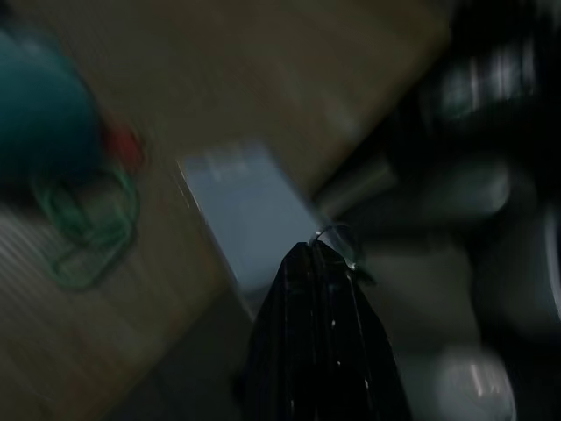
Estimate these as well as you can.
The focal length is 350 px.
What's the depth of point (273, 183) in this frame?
~19.9 cm

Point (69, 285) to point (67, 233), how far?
~2.6 cm

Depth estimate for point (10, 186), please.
~17.1 cm

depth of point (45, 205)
~17.2 cm

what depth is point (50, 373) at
~14.7 cm

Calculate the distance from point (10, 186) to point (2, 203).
~1.0 cm

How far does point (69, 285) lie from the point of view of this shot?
~16.2 cm

